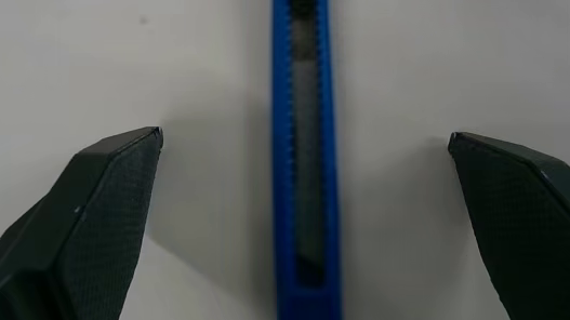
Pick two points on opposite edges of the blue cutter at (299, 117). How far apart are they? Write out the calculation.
True size ≈ 1.4 cm
Edge pixels: (273, 118), (332, 116)
Apparent size = √((332 - 273)² + (118 - 116)²) = 59 px
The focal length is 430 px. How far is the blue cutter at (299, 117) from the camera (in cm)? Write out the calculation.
Distance = focal length × true size / apparent size = 430 × 1.4 / 59 = 10.2 cm
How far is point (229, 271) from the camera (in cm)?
9.9
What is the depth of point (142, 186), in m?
0.086
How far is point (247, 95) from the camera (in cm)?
11.1
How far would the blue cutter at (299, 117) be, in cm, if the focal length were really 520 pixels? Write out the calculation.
Distance = focal length × true size / apparent size = 520 × 1.4 / 59 = 12.3 cm
